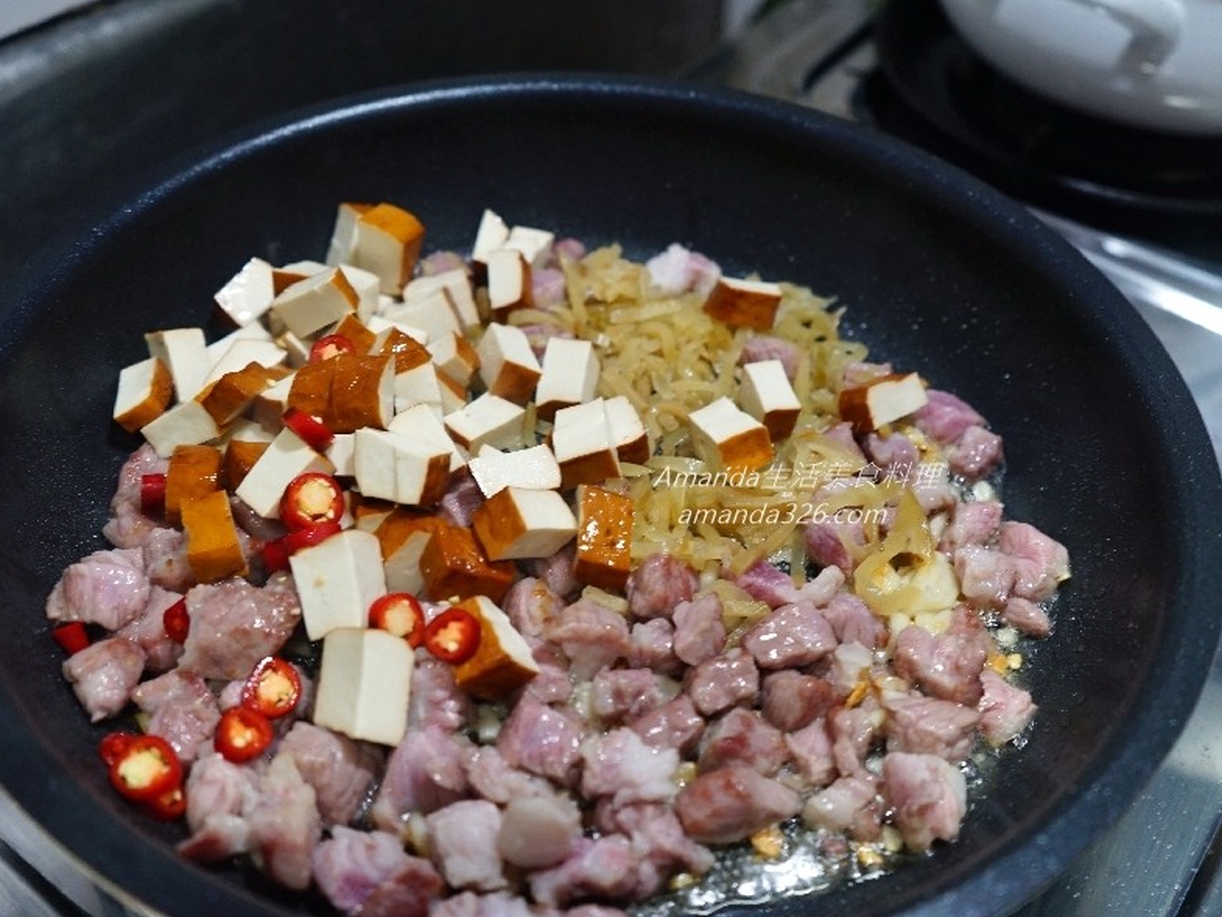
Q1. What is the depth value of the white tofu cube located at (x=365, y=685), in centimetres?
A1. 35.3 cm

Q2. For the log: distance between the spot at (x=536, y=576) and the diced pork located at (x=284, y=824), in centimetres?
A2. 9.5 cm

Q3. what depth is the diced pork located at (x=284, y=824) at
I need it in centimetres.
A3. 33.3 cm

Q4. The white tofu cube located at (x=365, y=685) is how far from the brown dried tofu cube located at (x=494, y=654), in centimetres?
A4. 3.0 cm

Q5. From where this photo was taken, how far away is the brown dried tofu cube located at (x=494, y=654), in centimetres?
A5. 35.9 cm

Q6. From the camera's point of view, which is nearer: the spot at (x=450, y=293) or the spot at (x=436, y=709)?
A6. the spot at (x=436, y=709)

